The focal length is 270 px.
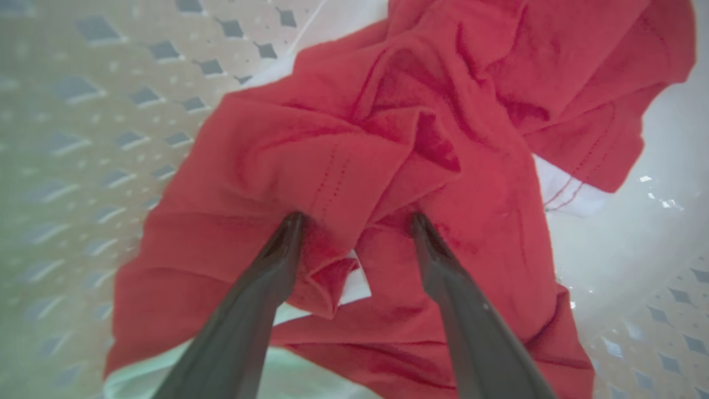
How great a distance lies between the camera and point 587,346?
0.128 meters

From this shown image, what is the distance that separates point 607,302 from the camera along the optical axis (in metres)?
0.128

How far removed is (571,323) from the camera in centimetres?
13.5

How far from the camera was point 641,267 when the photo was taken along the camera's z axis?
123 millimetres

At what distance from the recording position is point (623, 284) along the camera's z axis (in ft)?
0.413

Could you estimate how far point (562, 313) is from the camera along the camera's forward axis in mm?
134

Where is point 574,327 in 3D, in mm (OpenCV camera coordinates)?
(114, 60, 135)

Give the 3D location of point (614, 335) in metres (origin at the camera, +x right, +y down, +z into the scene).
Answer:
(0.121, 0.057, 0.119)

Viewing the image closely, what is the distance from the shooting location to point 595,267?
0.138 metres

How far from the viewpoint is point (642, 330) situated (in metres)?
0.111

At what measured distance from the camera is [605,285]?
0.432 ft
